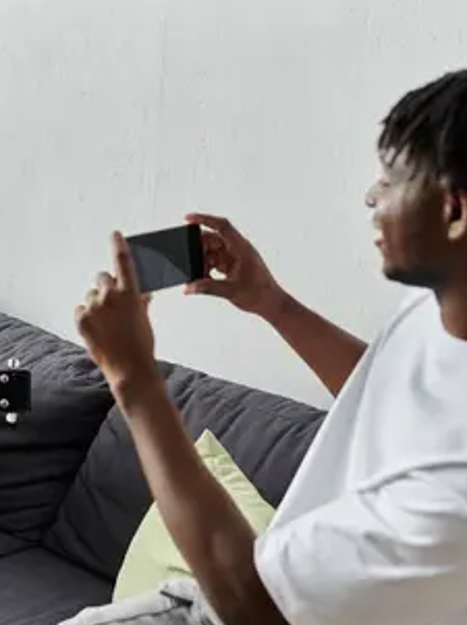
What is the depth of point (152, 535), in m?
1.937
